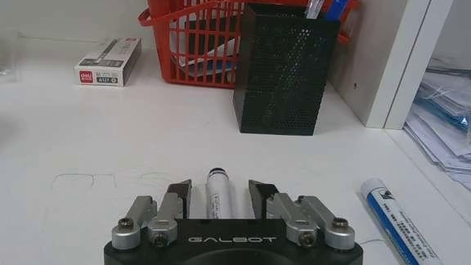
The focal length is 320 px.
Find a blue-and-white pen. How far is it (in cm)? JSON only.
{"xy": [410, 247], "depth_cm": 18.0}
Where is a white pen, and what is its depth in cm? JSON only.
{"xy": [217, 182], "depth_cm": 21.8}
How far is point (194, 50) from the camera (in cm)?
37.8
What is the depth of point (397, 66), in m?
0.300
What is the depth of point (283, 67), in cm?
27.8
